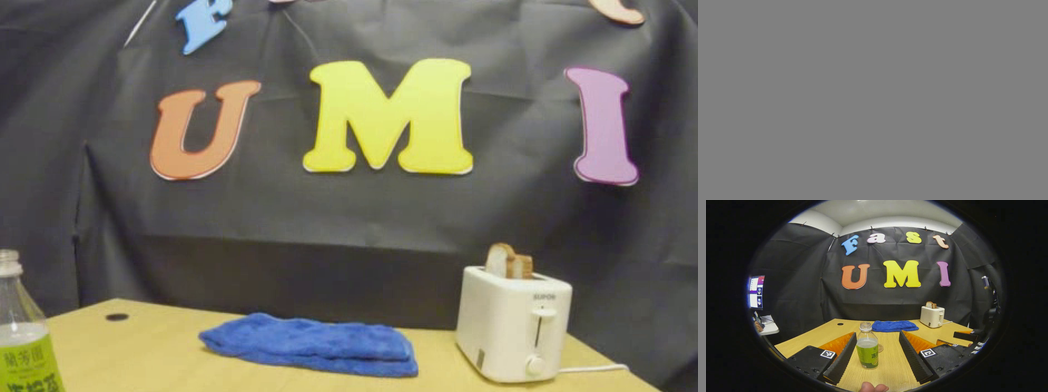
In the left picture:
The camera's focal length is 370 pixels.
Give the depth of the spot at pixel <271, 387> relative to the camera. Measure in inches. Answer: 15.1 in
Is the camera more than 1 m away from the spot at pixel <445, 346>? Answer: no
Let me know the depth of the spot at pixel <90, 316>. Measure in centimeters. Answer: 60.8 cm
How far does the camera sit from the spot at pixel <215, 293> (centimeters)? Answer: 75.5 cm
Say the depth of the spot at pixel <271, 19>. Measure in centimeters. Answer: 87.3 cm
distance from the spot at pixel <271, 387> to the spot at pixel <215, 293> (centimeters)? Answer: 42.7 cm
